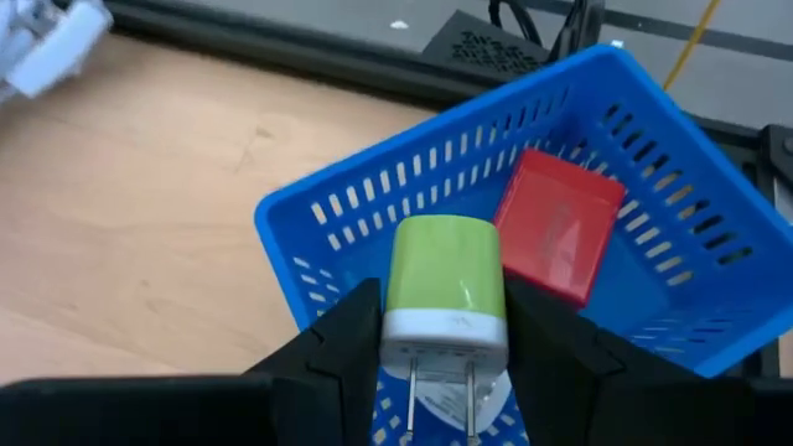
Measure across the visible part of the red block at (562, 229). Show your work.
True size ~ 4.3 cm
Endpoints: (500, 205), (605, 246)
Size in the image = sqrt((605 - 500)**2 + (246 - 205)**2) = 113 px
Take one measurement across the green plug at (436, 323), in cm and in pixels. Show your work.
True size ~ 2.6 cm
Endpoints: (385, 320), (506, 328)
Size in the image = sqrt((506 - 385)**2 + (328 - 320)**2) = 121 px
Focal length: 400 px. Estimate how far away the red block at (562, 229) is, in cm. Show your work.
Distance from the camera = focal length * true size / size in the image = 400 * 4.3 / 113 = 15.2 cm
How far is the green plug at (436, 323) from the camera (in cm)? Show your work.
Distance from the camera = focal length * true size / size in the image = 400 * 2.6 / 121 = 8.6 cm
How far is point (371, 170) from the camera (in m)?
0.145
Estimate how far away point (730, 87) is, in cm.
119.7
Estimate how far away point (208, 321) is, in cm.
17.7
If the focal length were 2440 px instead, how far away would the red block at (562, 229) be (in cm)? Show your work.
Distance from the camera = focal length * true size / size in the image = 2440 * 4.3 / 113 = 92.8 cm
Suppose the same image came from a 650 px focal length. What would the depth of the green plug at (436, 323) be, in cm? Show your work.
Distance from the camera = focal length * true size / size in the image = 650 * 2.6 / 121 = 14.0 cm
